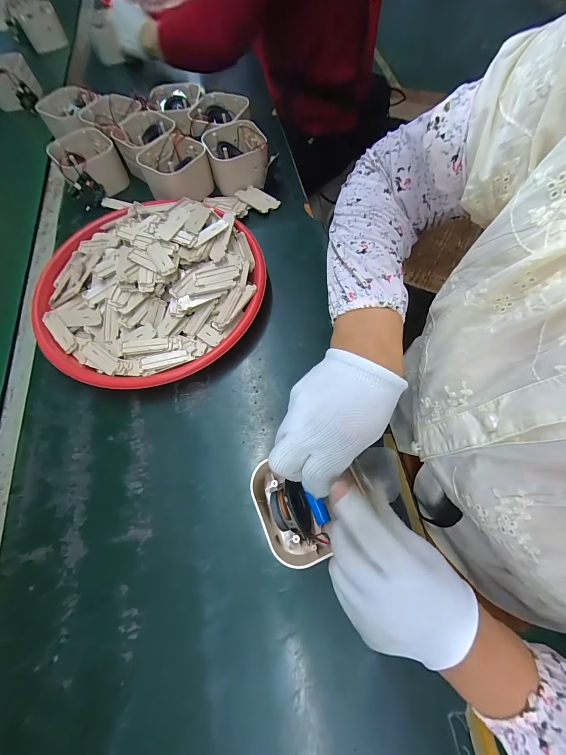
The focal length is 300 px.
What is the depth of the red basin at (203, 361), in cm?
38.7
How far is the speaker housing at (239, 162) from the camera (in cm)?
47.5
